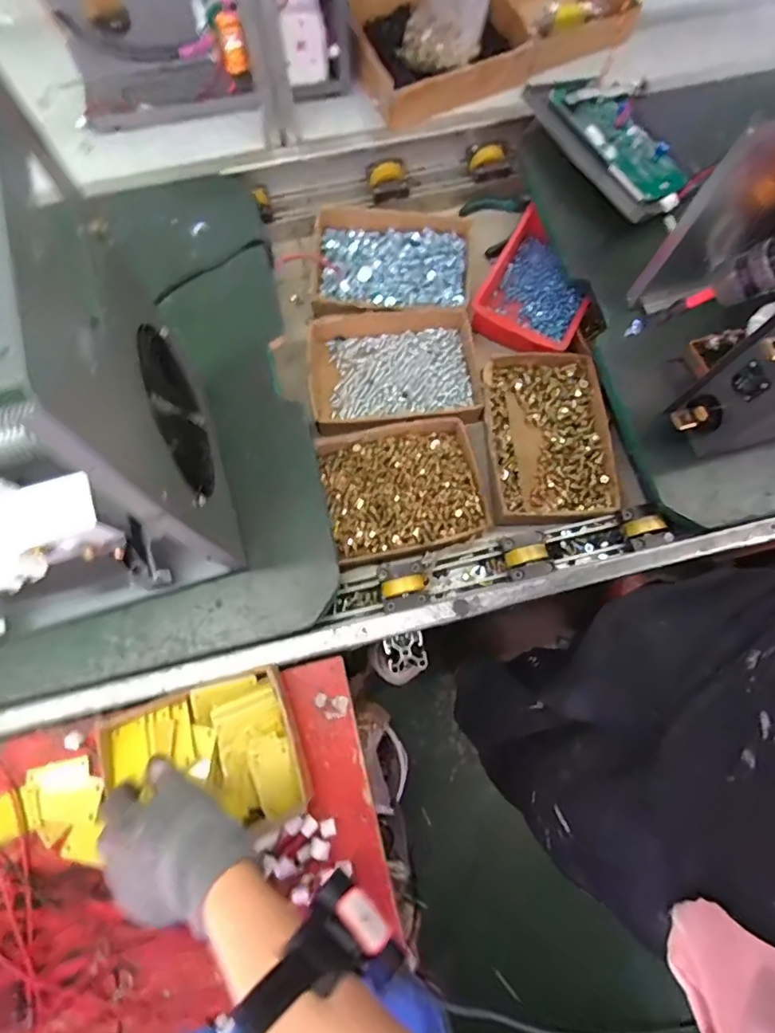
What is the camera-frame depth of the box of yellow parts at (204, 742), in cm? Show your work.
Edges: (106, 789), (295, 733)
Physical size across the line of sight ≈ 18.8 cm
Size in pixels = √((295 - 106)² + (789 - 733)²) = 197 px
Focal length ≈ 530 px
Depth = focal length × physical size / size in pixels = 530 × 18.8 / 197 = 50.6 cm
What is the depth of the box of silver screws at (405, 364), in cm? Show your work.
Edges: (307, 368), (477, 368)
Physical size across the line of sight ≈ 22.1 cm
Size in pixels = 477 - 307 = 170 px
Depth = focal length × physical size / size in pixels = 530 × 22.1 / 170 = 68.9 cm
